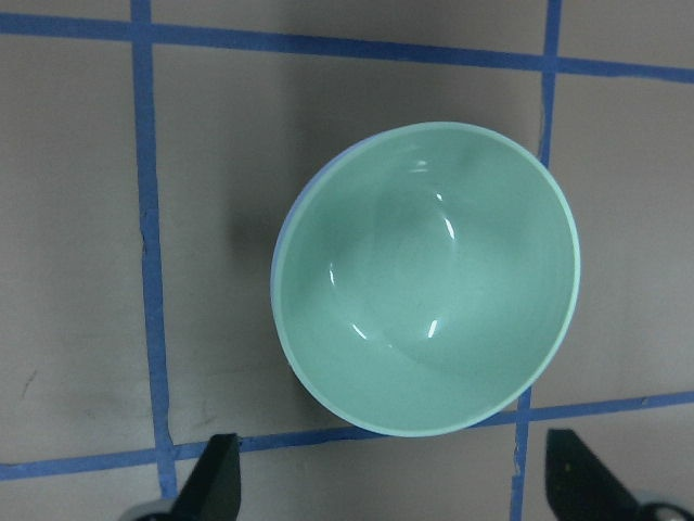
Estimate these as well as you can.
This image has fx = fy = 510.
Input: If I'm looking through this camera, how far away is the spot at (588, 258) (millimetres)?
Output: It's 360 millimeters away.
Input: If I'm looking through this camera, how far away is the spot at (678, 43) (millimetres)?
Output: It's 340 millimeters away.
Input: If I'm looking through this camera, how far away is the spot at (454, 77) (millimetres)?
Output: It's 310 millimeters away.
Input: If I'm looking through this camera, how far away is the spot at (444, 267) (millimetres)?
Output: It's 318 millimeters away.
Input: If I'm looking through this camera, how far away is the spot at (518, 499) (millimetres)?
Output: It's 389 millimeters away.
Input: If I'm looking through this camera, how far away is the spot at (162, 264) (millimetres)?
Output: It's 295 millimeters away.
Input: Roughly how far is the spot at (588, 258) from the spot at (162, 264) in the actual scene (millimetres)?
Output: Roughly 285 millimeters in a straight line.
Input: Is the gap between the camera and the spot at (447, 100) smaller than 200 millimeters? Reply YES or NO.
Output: NO.
